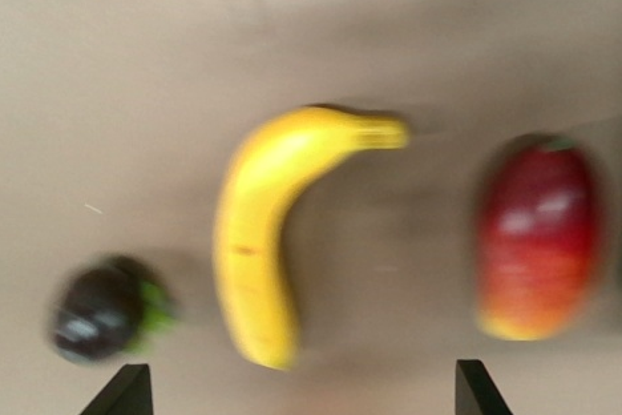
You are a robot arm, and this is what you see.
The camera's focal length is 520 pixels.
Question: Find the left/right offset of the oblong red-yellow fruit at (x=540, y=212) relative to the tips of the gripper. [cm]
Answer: 10.7 centimeters right

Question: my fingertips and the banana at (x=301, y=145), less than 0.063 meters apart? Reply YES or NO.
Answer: NO

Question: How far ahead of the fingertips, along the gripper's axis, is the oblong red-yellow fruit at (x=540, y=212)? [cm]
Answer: ~8.6 centimeters

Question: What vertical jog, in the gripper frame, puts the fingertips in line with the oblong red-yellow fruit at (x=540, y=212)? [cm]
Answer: 3.9 centimeters up

